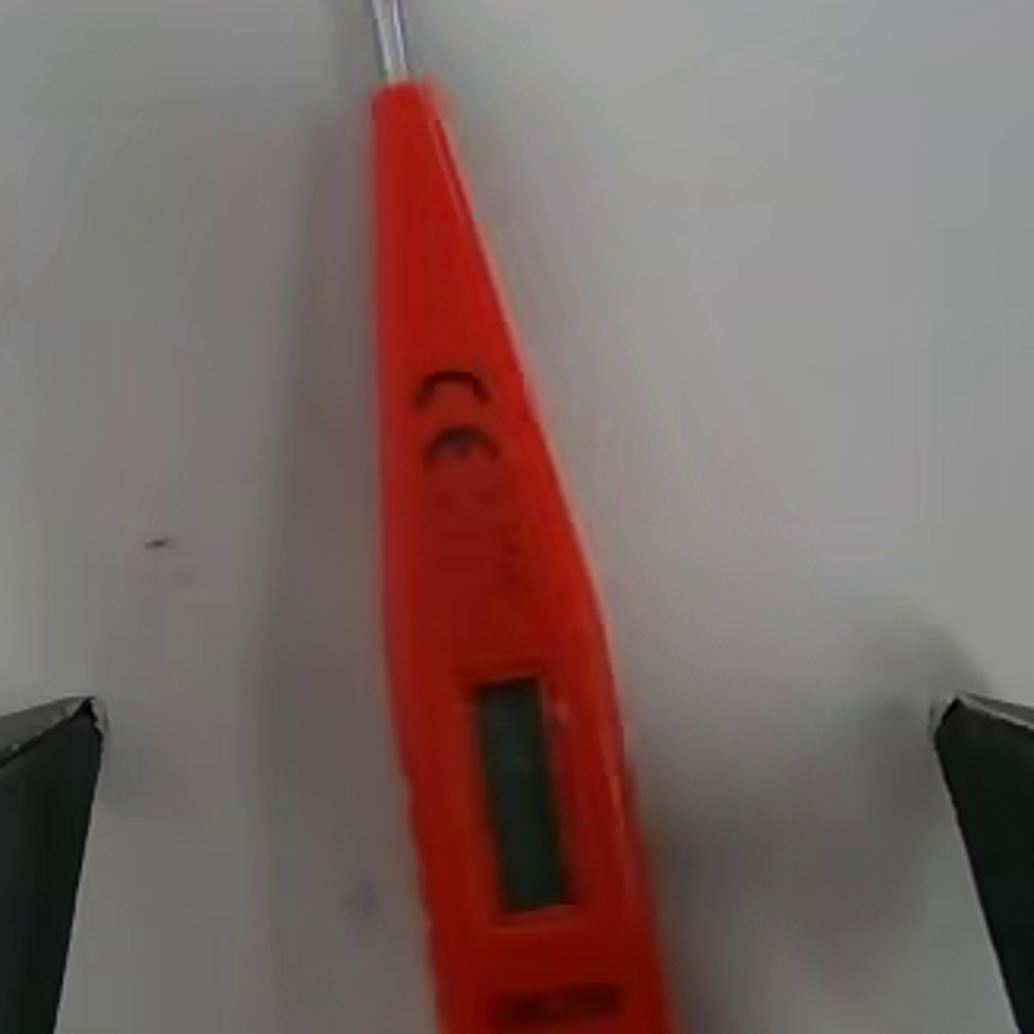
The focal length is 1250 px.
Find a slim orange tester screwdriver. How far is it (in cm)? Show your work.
Pixel: (502, 770)
Opposite edges: (393, 680), (602, 647)
Apparent size = √((602 - 393)² + (680 - 647)²) = 212 px
Real size ≈ 1.6 cm
Depth = focal length · real size / apparent size = 1250 · 1.6 / 212 = 9.4 cm
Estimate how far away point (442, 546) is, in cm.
9.2
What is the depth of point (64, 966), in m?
0.094
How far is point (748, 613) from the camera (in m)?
0.102
